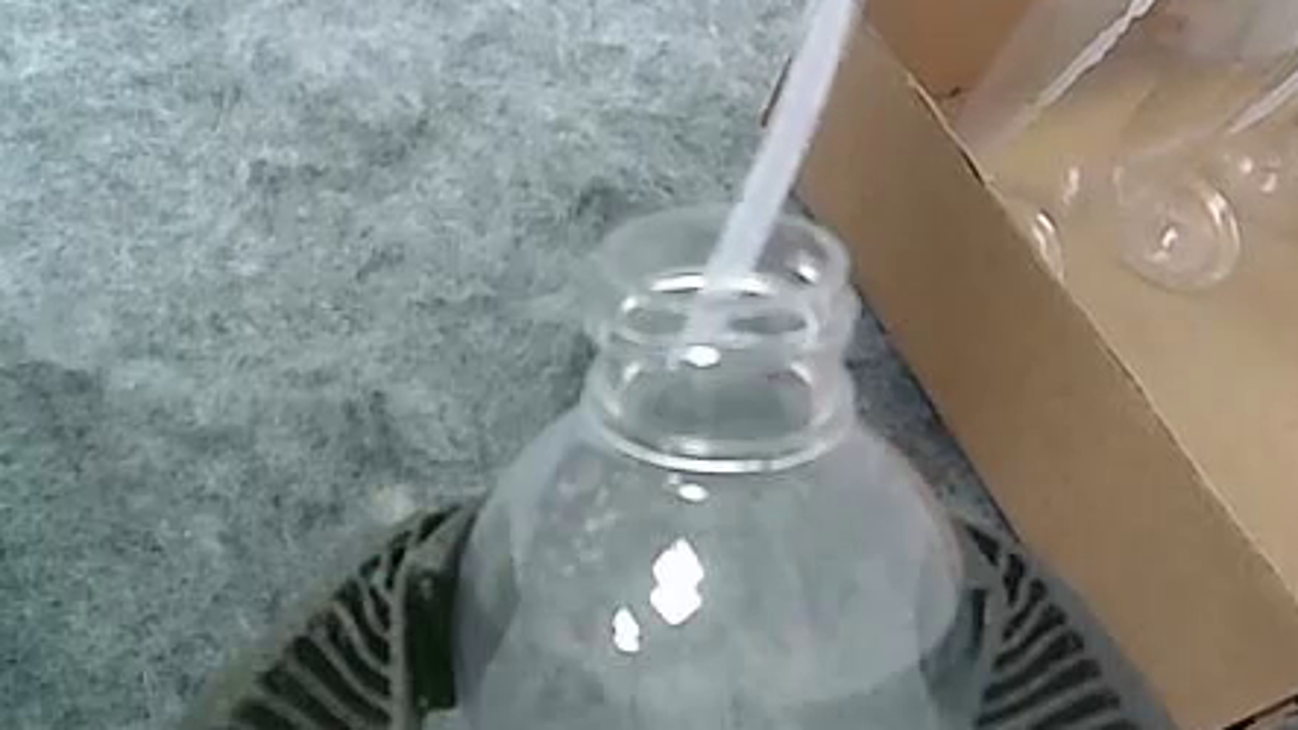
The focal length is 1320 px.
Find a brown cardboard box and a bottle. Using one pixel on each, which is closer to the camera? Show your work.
Brown cardboard box: pixel (1196, 406), depth ≈ 28.5 cm
Bottle: pixel (713, 646), depth ≈ 10.5 cm
Compare the depths: 10.5 < 28.5
Answer: bottle
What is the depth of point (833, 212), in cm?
27.6
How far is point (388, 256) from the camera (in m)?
0.25
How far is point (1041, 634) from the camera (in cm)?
10.6
